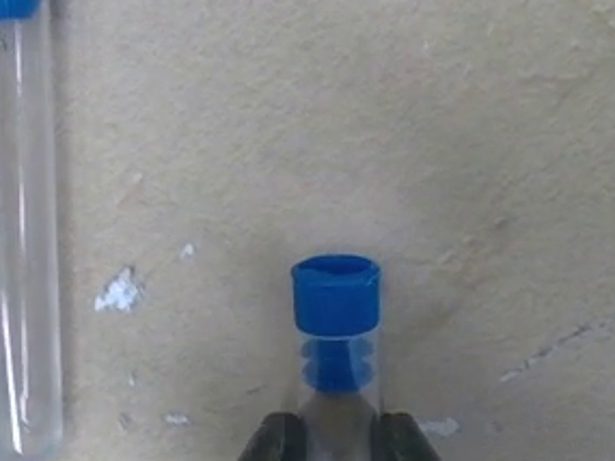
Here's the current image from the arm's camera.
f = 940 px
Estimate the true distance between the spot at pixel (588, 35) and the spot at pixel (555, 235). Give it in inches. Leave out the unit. 1
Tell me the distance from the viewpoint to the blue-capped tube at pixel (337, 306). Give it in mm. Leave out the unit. 138
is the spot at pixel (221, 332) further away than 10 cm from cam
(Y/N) Y.
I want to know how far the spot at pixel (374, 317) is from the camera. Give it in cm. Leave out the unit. 14
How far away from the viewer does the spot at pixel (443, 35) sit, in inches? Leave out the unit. 5
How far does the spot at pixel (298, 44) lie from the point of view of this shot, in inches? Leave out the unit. 5
